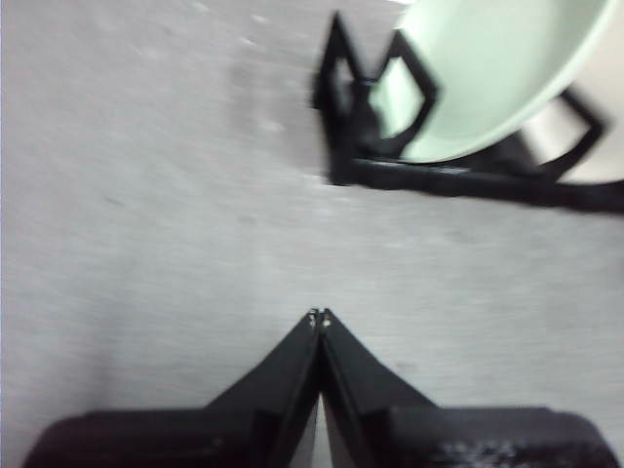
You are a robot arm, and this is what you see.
Operator: Which is closer: the spot at pixel 416,400, the green plate at 487,73?
Robot: The spot at pixel 416,400
Operator: How far back from the lens is the spot at pixel 504,253?
Robot: Roughly 31 centimetres
Operator: What is the true 3D distance from the green plate at 487,73 to the spot at pixel 189,165?
Robot: Roughly 22 centimetres
Operator: Judging from the image, how far is the spot at pixel 530,216 from the spot at pixel 4,133?
Robot: Roughly 37 centimetres
Operator: So how far away from us is the spot at pixel 189,165 in this picture?
Robot: Roughly 29 centimetres
Operator: Which object has the greater depth, the spot at pixel 4,133 or the spot at pixel 530,216?
Robot: The spot at pixel 530,216
Operator: How far from the spot at pixel 30,142 is the spot at pixel 415,320?
Robot: Roughly 25 centimetres
